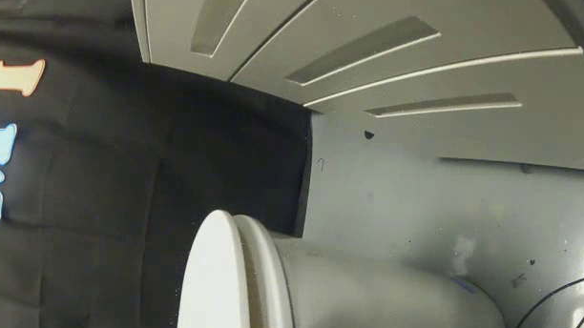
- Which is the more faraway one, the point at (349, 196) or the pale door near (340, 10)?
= point at (349, 196)
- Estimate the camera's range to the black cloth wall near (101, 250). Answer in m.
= 0.855
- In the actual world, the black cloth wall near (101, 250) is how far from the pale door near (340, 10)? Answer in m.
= 1.023
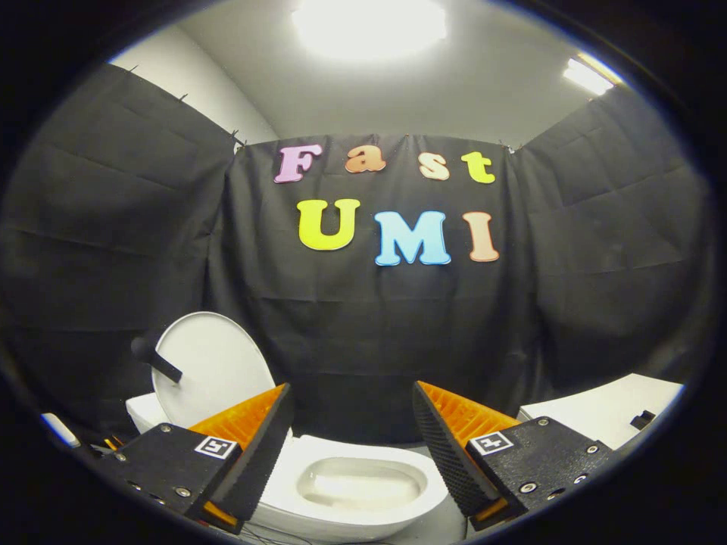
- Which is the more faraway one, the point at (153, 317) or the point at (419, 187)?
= point at (419, 187)
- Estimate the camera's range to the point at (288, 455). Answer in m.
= 0.453
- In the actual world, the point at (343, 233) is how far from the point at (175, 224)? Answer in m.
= 0.847
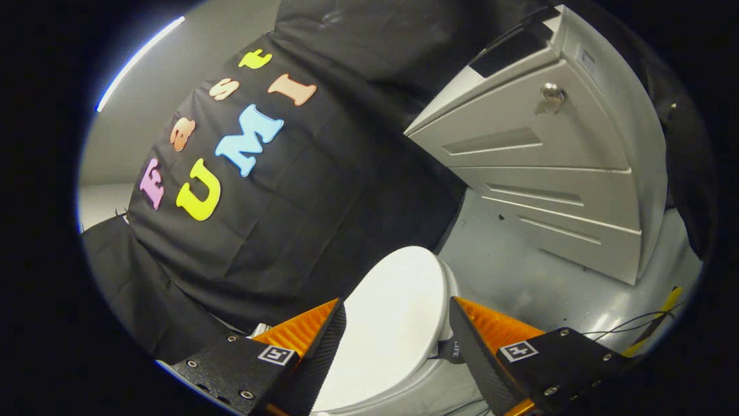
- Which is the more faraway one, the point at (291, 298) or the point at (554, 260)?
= point at (291, 298)
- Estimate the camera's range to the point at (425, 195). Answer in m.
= 1.218
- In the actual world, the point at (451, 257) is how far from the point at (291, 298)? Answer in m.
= 0.886
